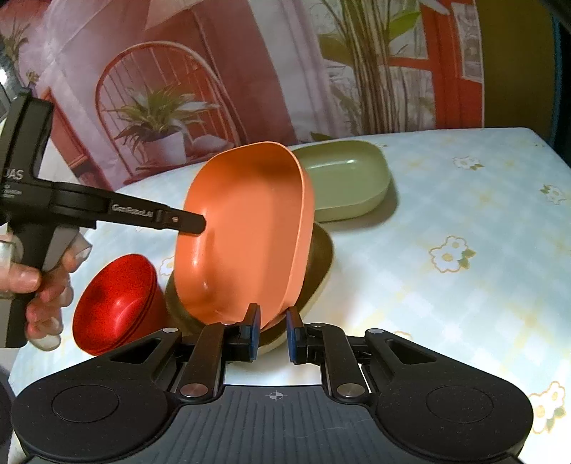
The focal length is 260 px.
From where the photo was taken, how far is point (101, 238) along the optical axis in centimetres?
46.8

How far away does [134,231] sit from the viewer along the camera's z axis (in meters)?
0.430

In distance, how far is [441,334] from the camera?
164mm

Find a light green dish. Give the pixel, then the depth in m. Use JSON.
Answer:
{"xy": [346, 178], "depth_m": 0.328}

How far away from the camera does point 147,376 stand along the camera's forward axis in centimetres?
5.9

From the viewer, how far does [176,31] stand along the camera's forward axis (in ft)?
1.238

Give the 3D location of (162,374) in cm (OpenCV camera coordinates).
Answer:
(-3.1, 3.6, 6.6)

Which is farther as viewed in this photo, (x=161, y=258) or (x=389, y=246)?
(x=161, y=258)

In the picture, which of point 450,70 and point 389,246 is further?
point 450,70

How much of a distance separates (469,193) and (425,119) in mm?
237

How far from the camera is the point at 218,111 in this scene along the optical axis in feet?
1.709

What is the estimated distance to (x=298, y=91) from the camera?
0.449 m

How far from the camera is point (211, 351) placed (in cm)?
7.6

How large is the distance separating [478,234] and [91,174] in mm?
1055

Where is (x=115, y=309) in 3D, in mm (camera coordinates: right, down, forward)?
(-181, 69, 265)

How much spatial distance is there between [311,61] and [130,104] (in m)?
0.454

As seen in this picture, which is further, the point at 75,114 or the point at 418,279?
the point at 75,114

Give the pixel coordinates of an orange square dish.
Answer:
(246, 228)

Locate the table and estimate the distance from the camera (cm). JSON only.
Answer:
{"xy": [464, 214], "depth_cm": 23.0}

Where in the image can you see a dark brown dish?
(321,250)

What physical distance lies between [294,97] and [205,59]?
0.199 meters
